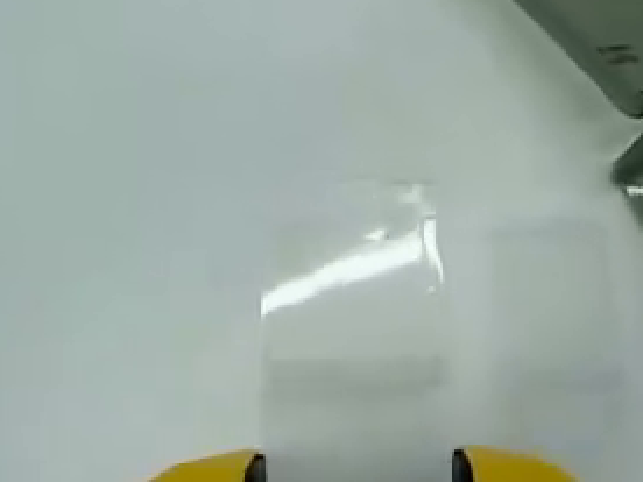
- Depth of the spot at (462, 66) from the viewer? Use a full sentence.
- The z-distance from the camera to the spot at (462, 66) is 0.199 m.
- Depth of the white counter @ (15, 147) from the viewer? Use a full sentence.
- The z-distance from the camera to the white counter @ (15, 147) is 0.169 m.
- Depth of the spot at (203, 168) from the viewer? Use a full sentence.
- The z-distance from the camera to the spot at (203, 168) is 0.170 m.
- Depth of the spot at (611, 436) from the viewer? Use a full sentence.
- The z-distance from the camera to the spot at (611, 436) is 0.140 m.
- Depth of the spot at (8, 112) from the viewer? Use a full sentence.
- The z-distance from the camera to the spot at (8, 112) is 0.176 m.
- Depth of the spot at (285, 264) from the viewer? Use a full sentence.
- The z-distance from the camera to the spot at (285, 264) is 0.159 m.
